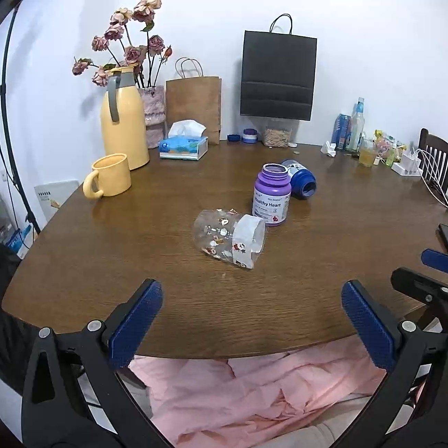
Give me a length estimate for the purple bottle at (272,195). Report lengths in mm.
Roughly 107 mm at its longest.
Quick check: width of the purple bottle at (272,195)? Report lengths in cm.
Around 6.0 cm, I'd say.
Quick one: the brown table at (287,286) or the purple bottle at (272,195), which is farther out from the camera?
The more distant is the purple bottle.
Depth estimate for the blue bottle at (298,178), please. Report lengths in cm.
43.3 cm.
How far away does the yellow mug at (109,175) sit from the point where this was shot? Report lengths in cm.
39.3 cm.
